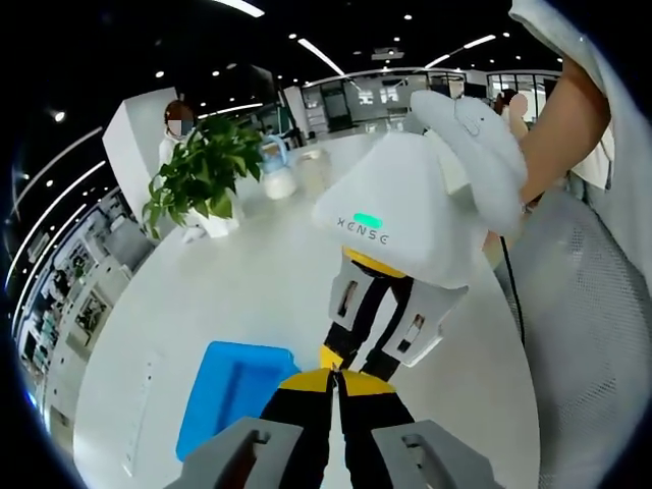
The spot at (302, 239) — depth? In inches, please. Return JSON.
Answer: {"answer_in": 17.5}
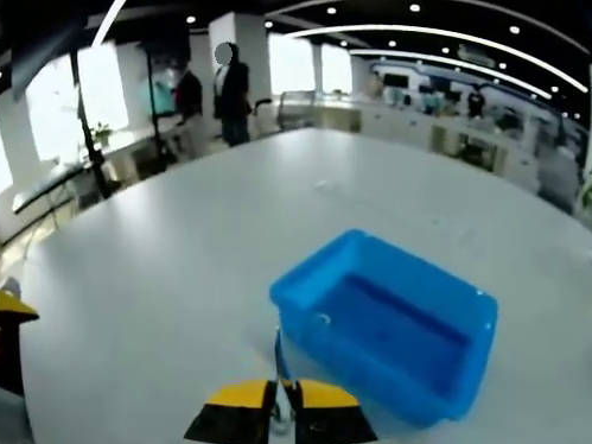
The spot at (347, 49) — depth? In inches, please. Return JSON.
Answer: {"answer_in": 182.7}
